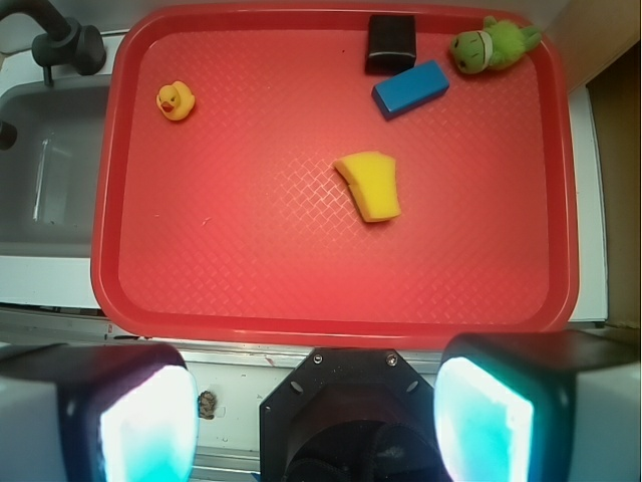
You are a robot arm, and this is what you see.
The green sponge near (496, 46), length end to end (millimetres)? A rough figure will do. Digits only. -> 63
